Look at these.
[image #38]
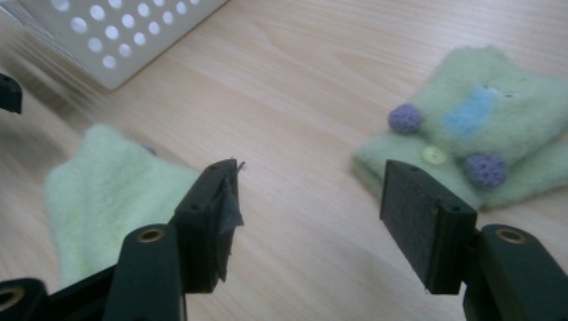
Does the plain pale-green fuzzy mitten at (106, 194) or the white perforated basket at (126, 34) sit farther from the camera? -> white perforated basket
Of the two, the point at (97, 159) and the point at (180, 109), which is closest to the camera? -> point at (97, 159)
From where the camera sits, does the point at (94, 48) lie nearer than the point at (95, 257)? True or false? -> False
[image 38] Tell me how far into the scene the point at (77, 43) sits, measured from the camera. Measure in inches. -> 7.8
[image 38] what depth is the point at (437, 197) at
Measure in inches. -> 2.9
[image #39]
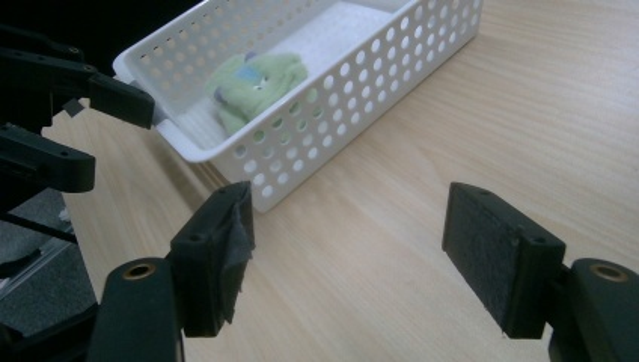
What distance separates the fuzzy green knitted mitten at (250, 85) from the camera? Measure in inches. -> 11.3
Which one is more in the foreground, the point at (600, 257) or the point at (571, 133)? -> point at (600, 257)
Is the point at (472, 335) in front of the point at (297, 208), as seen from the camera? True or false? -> True
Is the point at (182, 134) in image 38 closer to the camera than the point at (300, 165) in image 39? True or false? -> True
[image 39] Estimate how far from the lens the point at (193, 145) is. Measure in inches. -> 7.8
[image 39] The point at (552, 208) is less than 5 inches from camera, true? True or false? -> False
